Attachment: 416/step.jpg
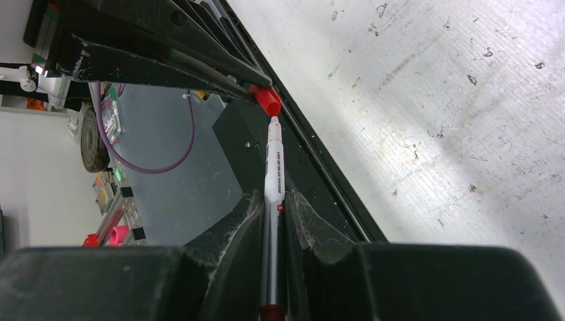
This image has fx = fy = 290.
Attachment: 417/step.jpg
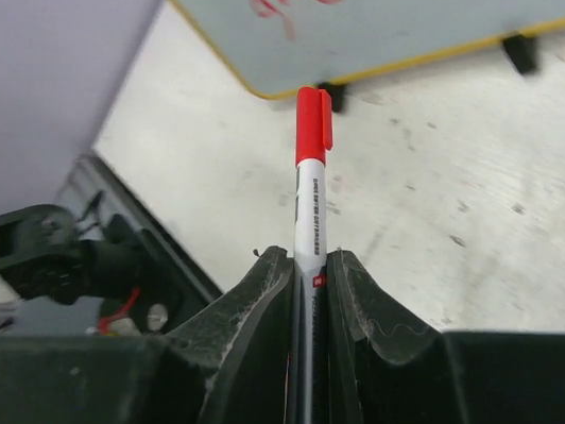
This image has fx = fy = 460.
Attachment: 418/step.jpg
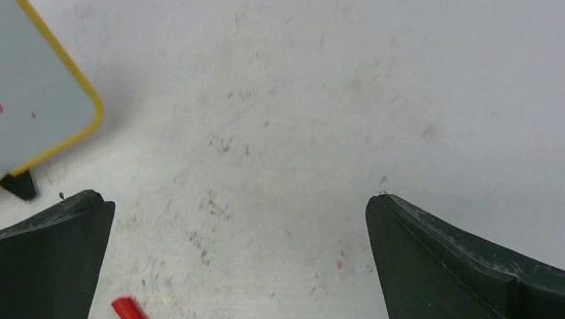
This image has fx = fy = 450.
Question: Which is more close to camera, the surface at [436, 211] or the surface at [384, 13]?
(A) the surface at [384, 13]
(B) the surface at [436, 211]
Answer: (B) the surface at [436, 211]

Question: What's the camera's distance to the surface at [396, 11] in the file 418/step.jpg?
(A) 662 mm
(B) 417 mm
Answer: (B) 417 mm

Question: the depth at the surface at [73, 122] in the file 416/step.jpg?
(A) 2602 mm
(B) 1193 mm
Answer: (A) 2602 mm

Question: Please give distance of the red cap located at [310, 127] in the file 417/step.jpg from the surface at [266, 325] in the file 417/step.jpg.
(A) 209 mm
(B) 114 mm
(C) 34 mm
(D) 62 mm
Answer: (B) 114 mm

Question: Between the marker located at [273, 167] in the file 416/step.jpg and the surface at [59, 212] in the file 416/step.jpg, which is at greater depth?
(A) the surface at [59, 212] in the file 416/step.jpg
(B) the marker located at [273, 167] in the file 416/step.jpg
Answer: (A) the surface at [59, 212] in the file 416/step.jpg

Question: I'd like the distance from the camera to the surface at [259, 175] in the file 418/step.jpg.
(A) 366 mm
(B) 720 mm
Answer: (A) 366 mm

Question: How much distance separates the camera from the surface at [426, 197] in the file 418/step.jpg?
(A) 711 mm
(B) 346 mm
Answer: (B) 346 mm

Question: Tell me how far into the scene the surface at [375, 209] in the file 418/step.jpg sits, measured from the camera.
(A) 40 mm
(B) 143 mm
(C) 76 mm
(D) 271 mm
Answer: (B) 143 mm

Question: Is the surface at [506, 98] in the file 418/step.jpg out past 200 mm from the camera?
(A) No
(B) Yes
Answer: (B) Yes

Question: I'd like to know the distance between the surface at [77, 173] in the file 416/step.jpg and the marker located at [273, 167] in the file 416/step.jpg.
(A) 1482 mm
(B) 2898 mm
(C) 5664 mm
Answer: (B) 2898 mm

